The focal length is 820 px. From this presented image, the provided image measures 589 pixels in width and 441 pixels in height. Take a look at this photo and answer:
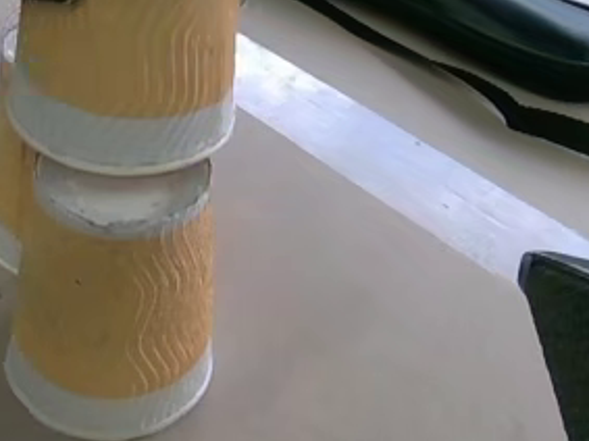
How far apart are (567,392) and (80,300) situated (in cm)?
16.4

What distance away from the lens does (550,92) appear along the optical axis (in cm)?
47.6

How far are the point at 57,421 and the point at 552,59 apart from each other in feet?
1.097

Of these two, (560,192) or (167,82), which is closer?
(167,82)

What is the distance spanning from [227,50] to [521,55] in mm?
288

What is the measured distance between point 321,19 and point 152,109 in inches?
12.27

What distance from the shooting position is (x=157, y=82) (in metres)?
0.212

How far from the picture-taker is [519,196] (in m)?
0.406

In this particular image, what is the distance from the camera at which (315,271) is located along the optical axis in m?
0.341

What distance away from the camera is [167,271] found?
0.236 meters

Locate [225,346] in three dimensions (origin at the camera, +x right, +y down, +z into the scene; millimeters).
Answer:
(-26, 46, 304)

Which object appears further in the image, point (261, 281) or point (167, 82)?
point (261, 281)

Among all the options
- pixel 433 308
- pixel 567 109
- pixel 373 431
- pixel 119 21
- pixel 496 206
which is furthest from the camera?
pixel 567 109

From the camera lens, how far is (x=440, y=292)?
34.7cm

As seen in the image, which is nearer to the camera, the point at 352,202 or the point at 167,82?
the point at 167,82

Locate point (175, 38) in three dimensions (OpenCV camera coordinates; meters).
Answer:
(-0.031, -0.047, 0.207)

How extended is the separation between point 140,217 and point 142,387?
0.063 m

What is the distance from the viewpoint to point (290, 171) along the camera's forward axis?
1.274 feet

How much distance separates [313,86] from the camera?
1.470 ft

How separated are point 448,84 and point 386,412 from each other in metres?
0.234

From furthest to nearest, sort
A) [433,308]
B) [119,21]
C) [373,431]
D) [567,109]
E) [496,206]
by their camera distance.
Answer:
1. [567,109]
2. [496,206]
3. [433,308]
4. [373,431]
5. [119,21]

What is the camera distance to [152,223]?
225 millimetres

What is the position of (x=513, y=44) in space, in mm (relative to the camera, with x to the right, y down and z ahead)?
(118, -97, 473)
